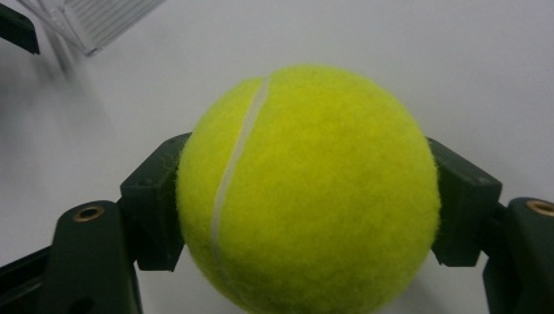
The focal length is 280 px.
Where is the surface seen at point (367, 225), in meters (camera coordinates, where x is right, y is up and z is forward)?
(0.019, -0.014, 0.059)

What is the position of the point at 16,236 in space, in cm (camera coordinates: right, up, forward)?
(-17.3, -5.2, 18.8)

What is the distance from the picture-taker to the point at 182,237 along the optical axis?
8.4 centimetres

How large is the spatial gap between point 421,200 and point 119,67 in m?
0.24

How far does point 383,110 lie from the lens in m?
0.07

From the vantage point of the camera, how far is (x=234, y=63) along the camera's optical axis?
19.5 centimetres

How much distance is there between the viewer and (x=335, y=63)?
0.17 meters

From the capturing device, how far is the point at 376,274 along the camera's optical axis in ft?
0.20

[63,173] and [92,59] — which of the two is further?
[92,59]

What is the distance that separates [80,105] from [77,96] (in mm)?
11

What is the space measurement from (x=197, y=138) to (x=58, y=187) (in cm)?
18.4

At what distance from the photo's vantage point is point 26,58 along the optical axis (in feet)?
0.88

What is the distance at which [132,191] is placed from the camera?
71mm

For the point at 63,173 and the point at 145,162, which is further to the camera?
the point at 63,173

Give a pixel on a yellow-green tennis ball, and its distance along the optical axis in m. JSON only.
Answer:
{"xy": [307, 190], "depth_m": 0.058}

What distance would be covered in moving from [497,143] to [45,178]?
28.0 cm

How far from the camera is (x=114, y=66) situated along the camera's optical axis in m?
0.23

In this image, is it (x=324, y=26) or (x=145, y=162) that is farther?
(x=324, y=26)
